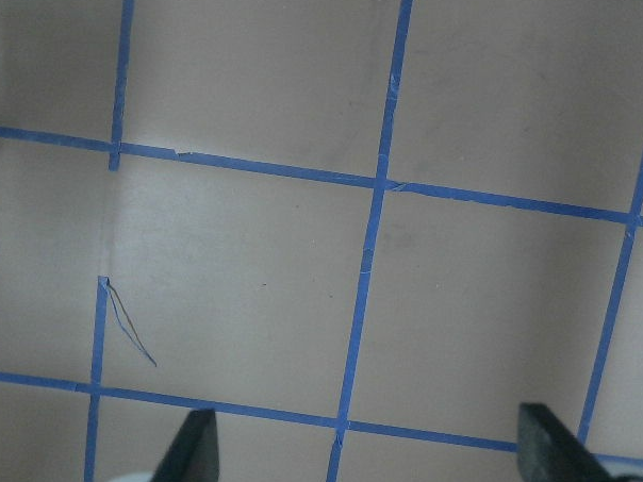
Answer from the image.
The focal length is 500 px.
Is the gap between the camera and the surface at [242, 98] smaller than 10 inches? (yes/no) no
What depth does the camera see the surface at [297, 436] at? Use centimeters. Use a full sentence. The distance from the camera to the surface at [297, 436] is 49.5 centimeters.
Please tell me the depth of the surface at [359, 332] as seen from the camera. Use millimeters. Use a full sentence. The distance from the camera to the surface at [359, 332] is 477 millimeters.
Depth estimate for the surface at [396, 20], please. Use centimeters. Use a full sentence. The surface at [396, 20] has a depth from the camera of 43.5 centimeters.
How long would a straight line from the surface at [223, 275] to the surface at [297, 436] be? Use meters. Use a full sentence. A straight line from the surface at [223, 275] to the surface at [297, 436] would be 0.179 meters long.
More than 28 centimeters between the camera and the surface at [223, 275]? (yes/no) yes
